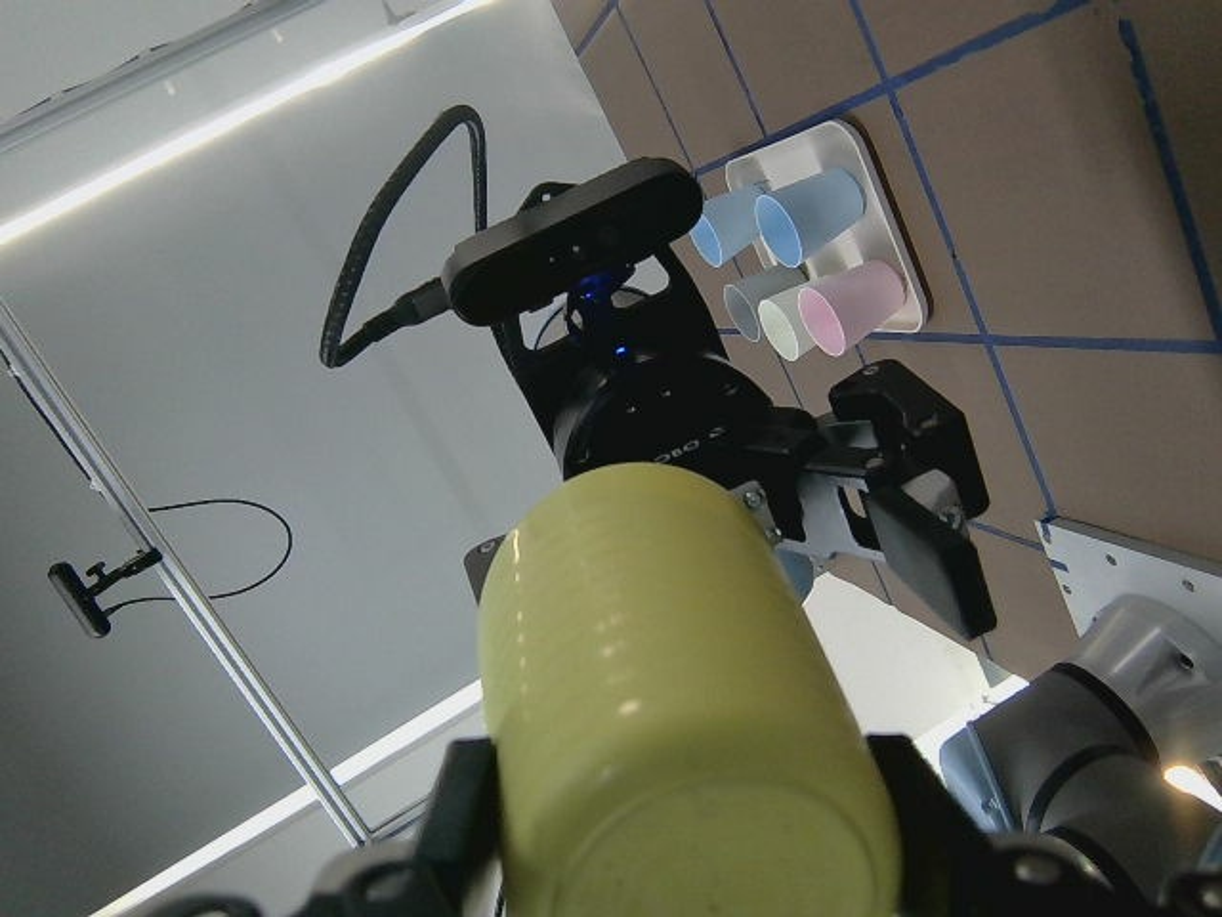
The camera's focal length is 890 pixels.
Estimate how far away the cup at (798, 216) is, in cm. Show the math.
True size ≈ 9.9 cm
Opposite edges: (765, 240), (852, 178)
Size in pixels = √((852 - 765)² + (240 - 178)²) = 107 px
Distance = focal length × true size / size in pixels = 890 × 9.9 / 107 = 82.3 cm
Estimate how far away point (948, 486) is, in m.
0.207
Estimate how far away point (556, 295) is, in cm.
28.0
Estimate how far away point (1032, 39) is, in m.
0.580
